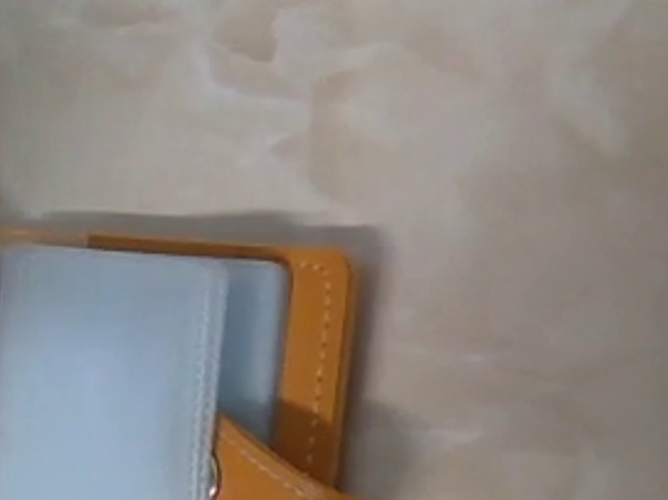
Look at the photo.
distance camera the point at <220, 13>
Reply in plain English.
Roughly 7.6 inches from the viewpoint.
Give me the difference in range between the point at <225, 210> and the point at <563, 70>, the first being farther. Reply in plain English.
1.1 inches behind.
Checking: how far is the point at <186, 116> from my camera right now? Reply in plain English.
Estimated at 7.6 inches.
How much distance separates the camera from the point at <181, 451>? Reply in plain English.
Approximately 6.3 inches.
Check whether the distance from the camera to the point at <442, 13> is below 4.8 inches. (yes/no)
no
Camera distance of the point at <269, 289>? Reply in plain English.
I'd estimate 6.3 inches.
